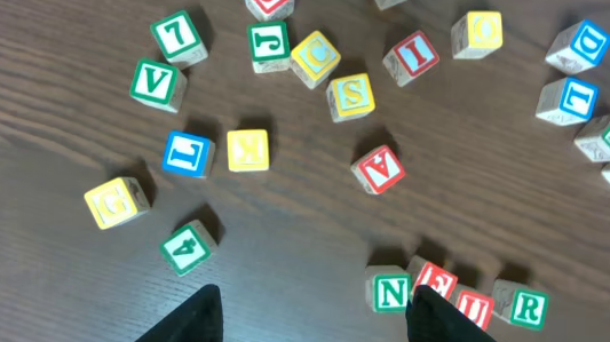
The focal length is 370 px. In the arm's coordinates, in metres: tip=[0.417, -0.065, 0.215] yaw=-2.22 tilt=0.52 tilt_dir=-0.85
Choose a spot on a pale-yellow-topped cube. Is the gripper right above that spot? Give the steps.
Pale-yellow-topped cube: at (247, 141)
Where the gripper would land: (280, 228)
Error right in the picture ≈ -0.027 m
Error up in the picture ≈ 0.069 m
Picture right, in the arm's axes = (cos(yaw), sin(yaw)) = (cos(-2.22), sin(-2.22)) = (-0.605, -0.797)
Picture up, in the arm's axes = (-sin(yaw), cos(yaw)) = (0.797, -0.605)
Move = error right * picture right + error up * picture up = -0.027 * (-0.605, -0.797) + 0.069 * (0.797, -0.605) = (0.071, -0.020) m
Target = tip + move = (0.417, -0.065) + (0.071, -0.020) = (0.488, -0.085) m
Distance to move = sqrt(0.071^2 + (-0.020)^2) = 0.074 m
Lined up (within 0.02 m)? 0.074 >= 0.02, so no
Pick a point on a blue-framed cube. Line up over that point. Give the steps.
Blue-framed cube: at (189, 148)
Where the gripper would land: (280, 228)
Error right in the picture ≈ -0.071 m
Error up in the picture ≈ 0.062 m
Picture right, in the arm's axes = (cos(yaw), sin(yaw)) = (cos(-2.22), sin(-2.22)) = (-0.605, -0.797)
Picture up, in the arm's axes = (-sin(yaw), cos(yaw)) = (0.797, -0.605)
Move = error right * picture right + error up * picture up = -0.071 * (-0.605, -0.797) + 0.062 * (0.797, -0.605) = (0.092, 0.019) m
Target = tip + move = (0.417, -0.065) + (0.092, 0.019) = (0.509, -0.046) m
Distance to move = sqrt(0.092^2 + 0.019^2) = 0.094 m
Lined up before the move (within 0.02 m)? 0.094 >= 0.02, so no
